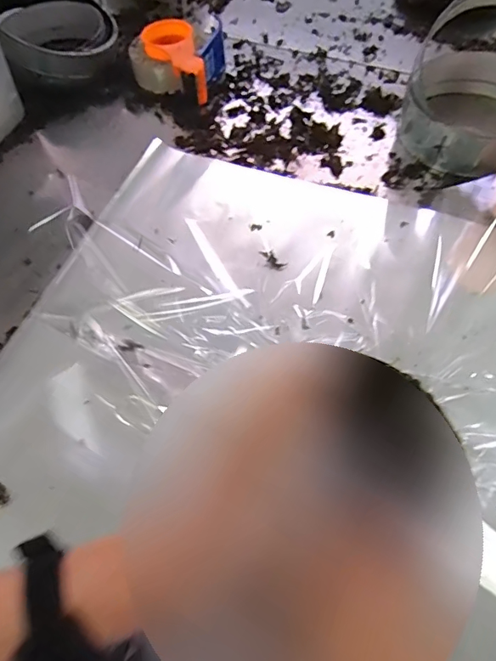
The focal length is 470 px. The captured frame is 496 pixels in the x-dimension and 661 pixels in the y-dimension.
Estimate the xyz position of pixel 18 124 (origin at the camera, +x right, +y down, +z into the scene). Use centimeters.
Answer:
(-34.5, -30.9, 71.0)

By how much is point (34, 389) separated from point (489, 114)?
680 millimetres

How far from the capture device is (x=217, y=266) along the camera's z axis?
18.08 inches

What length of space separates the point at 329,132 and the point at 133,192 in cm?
28.9

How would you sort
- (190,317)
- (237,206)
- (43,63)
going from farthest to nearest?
(43,63) > (237,206) > (190,317)

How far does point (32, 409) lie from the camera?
45.7 cm

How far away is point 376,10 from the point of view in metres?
0.840

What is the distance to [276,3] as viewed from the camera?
871mm

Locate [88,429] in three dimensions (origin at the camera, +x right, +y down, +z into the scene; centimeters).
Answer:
(-14.9, 9.2, 44.3)

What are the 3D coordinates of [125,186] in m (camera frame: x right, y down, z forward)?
(-0.157, -0.184, 0.606)

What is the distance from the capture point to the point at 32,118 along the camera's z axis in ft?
2.443

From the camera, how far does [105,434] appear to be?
1.452 ft

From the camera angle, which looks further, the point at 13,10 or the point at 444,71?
the point at 13,10

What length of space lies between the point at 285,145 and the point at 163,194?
0.198 meters

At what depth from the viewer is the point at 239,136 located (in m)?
0.680

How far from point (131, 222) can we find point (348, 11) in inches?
23.72

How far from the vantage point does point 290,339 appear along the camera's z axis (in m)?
0.399

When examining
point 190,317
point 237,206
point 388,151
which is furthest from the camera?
point 388,151

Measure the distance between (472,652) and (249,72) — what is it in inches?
31.46

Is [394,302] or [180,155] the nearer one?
[394,302]

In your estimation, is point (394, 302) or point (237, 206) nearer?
point (394, 302)

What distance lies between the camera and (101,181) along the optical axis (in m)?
0.641

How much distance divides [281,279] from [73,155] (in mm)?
381
